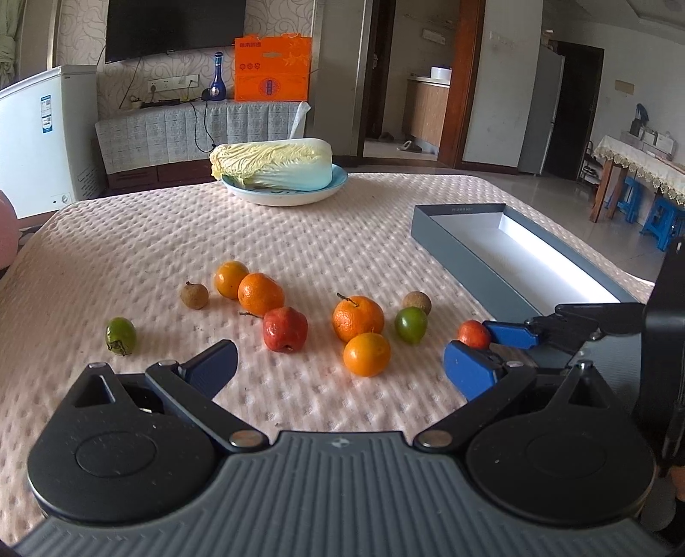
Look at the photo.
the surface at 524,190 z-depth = 98in
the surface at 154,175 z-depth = 60in
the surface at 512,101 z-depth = 95in
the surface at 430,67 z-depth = 124in
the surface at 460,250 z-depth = 12in
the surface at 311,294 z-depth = 12in
